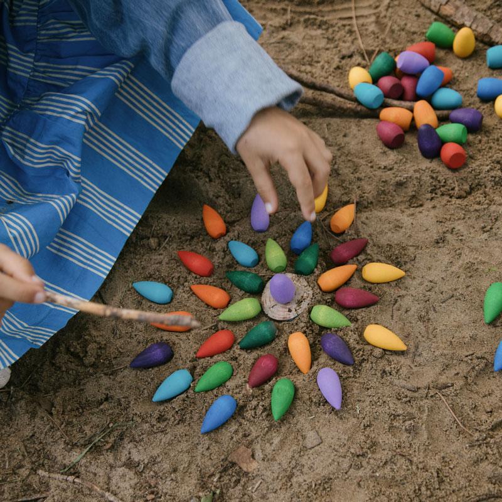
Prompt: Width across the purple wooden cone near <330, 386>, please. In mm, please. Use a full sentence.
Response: Side to side, the width of the purple wooden cone near <330, 386> is about 16 mm.

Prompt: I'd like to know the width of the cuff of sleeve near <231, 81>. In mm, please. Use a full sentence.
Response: The cuff of sleeve near <231, 81> is approximately 82 mm in width.

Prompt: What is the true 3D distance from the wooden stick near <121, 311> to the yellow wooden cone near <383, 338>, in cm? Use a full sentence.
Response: The direct distance between the wooden stick near <121, 311> and the yellow wooden cone near <383, 338> works out to 24.0 cm.

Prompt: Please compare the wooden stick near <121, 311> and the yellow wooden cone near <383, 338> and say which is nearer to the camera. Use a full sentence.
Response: When the wooden stick near <121, 311> and the yellow wooden cone near <383, 338> are compared by distance to the camera, the closer is the wooden stick.

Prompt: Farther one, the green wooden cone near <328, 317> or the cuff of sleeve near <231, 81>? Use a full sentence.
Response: Checking the green wooden cone near <328, 317> against the cuff of sleeve near <231, 81>, the farther from the camera turns out to be the green wooden cone.

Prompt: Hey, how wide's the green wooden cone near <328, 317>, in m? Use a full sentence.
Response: A gripper closing on the green wooden cone near <328, 317> needs an opening of about 0.016 m.

